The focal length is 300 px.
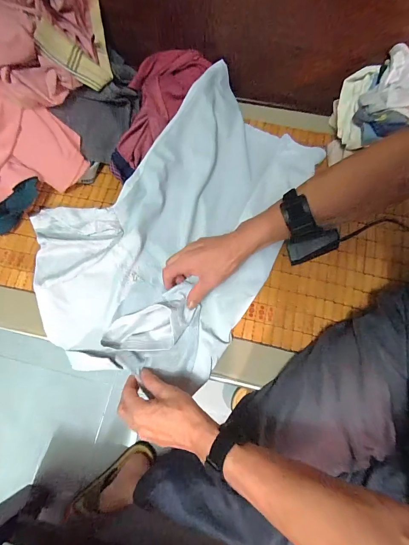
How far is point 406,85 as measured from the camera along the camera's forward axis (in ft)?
1.660

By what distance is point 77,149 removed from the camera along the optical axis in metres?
0.566

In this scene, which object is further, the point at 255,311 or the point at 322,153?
the point at 322,153

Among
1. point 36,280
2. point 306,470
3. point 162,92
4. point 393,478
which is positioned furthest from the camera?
point 162,92

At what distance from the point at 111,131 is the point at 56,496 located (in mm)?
911

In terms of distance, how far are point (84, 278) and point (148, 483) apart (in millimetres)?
495

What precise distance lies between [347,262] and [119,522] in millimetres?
781

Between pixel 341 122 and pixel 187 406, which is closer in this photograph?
pixel 187 406

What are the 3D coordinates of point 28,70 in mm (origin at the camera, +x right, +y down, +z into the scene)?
(-282, -324, 485)

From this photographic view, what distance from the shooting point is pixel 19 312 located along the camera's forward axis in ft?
2.019

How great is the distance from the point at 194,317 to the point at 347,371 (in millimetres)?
234

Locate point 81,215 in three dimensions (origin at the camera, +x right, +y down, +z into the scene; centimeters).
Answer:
(-23.0, -10.6, 56.4)

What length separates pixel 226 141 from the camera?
607 mm

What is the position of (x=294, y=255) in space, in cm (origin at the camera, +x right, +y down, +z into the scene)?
(12.3, -2.3, 41.3)

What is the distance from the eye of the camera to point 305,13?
1.897 feet

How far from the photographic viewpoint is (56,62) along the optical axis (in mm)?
509

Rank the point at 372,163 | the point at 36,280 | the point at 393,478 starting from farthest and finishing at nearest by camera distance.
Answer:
the point at 36,280
the point at 393,478
the point at 372,163

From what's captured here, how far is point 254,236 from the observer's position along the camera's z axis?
435 mm

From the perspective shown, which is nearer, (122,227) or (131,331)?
(131,331)

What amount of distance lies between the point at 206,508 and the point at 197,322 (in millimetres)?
364

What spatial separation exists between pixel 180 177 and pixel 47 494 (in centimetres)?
87.8

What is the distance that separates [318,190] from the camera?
0.397 m

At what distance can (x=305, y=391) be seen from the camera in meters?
0.417
